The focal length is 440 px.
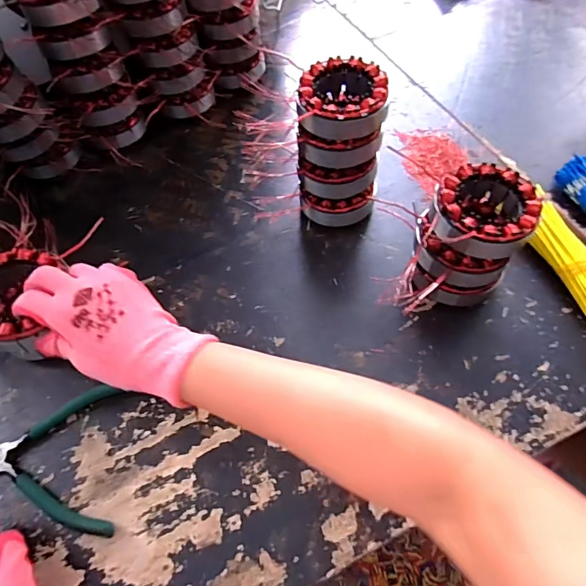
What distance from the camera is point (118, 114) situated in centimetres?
55.1

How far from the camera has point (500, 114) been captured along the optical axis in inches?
23.57

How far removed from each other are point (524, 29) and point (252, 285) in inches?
24.07

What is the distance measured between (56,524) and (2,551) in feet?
0.18

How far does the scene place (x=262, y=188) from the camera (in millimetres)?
555

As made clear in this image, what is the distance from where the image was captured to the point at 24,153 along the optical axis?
0.53 metres

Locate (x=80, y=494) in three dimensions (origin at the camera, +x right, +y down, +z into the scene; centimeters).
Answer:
(-18.4, 17.3, 37.7)

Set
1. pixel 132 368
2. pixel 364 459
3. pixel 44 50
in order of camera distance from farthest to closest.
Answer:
pixel 44 50 > pixel 132 368 > pixel 364 459

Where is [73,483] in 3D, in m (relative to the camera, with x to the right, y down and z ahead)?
(-0.192, 0.166, 0.381)

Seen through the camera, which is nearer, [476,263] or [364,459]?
[364,459]

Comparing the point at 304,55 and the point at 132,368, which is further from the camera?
the point at 304,55

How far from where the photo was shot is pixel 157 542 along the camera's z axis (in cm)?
35.6

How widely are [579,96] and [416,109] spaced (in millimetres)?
225

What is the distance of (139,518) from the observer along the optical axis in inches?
14.39

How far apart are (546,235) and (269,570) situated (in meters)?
0.40

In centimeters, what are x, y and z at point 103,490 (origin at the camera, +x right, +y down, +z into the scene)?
(-16.5, 17.0, 37.9)

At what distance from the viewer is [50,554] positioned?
0.35 m

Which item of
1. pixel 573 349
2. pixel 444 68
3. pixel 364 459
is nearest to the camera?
pixel 364 459

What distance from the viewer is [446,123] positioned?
58.8 cm

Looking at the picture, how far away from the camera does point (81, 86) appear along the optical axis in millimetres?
518

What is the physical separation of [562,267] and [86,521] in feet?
1.63

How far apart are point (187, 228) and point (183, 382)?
275mm

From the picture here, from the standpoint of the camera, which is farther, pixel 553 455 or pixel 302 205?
pixel 553 455
